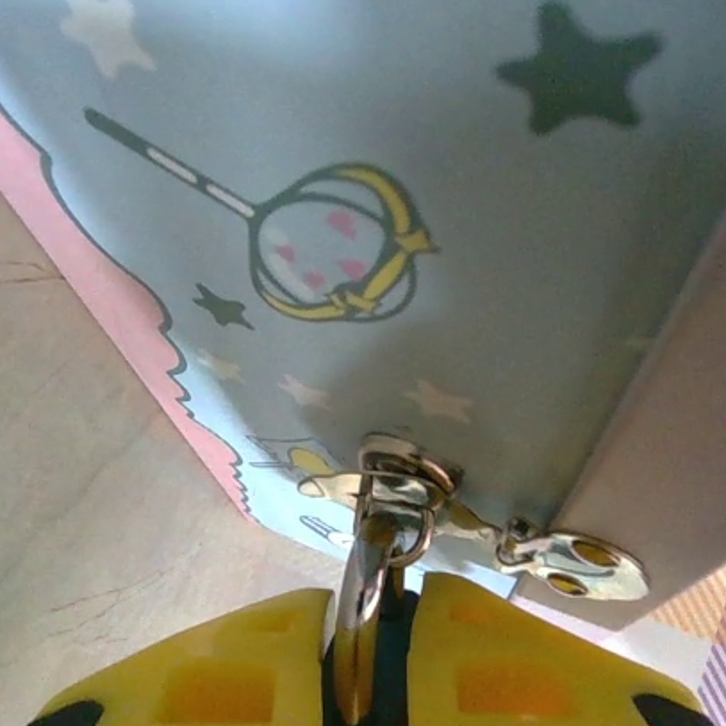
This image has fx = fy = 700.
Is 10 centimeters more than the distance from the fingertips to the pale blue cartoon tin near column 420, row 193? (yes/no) Yes.
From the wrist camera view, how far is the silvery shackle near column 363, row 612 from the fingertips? 2.0 centimeters.
